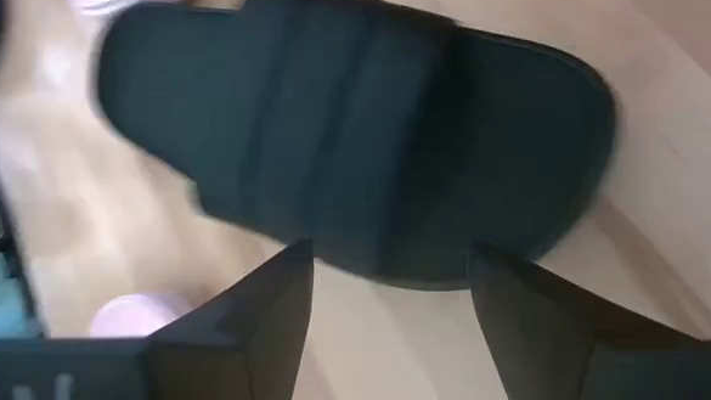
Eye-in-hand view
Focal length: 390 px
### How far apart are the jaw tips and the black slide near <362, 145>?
About 0.035 m.

